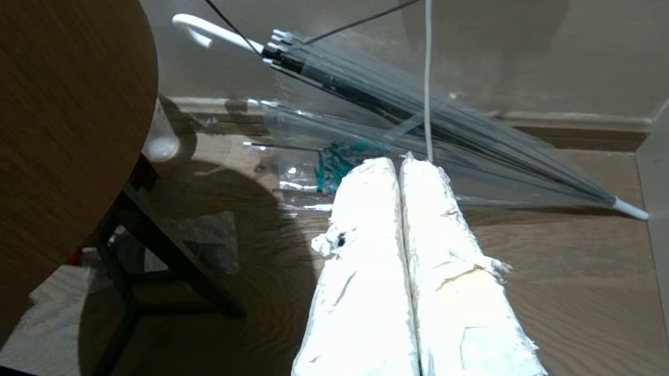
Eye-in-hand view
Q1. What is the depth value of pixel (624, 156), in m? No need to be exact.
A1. Pixel (624, 156) sits about 0.83 m away.

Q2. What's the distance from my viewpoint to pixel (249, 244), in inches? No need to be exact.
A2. Close to 31 in.

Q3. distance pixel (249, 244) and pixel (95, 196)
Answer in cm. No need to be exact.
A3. About 47 cm.

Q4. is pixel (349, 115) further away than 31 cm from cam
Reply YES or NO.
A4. YES.

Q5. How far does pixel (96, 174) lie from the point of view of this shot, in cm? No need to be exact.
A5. That's 33 cm.

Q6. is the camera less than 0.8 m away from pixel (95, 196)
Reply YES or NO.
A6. YES.

